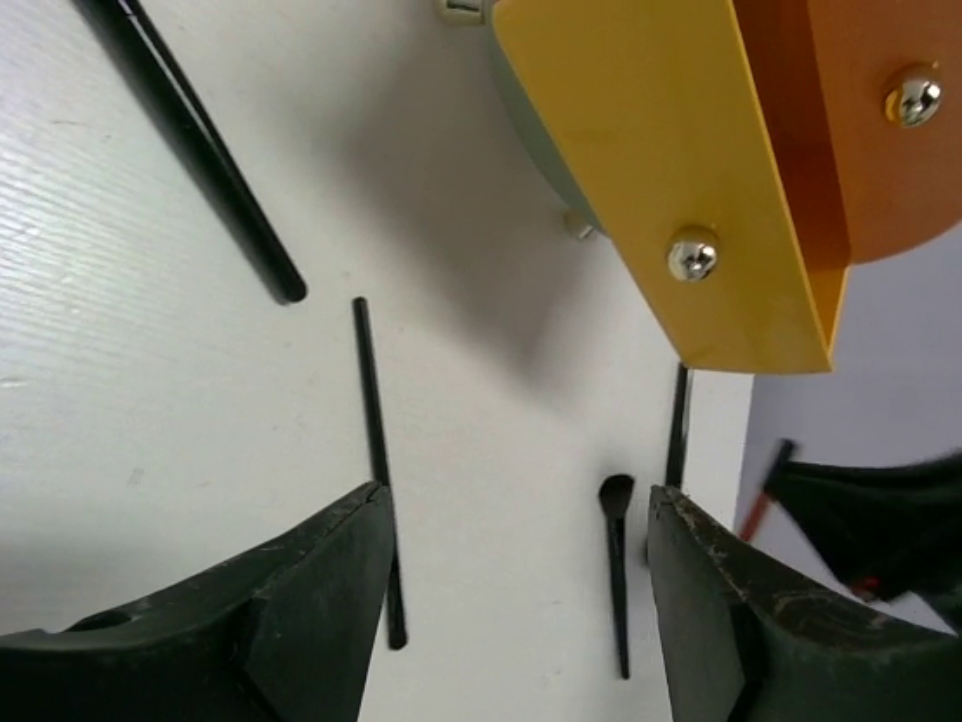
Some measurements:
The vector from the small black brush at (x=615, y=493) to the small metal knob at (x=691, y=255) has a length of 272mm.
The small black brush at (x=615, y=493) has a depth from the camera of 520mm.
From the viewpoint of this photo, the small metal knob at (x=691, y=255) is 276mm away.
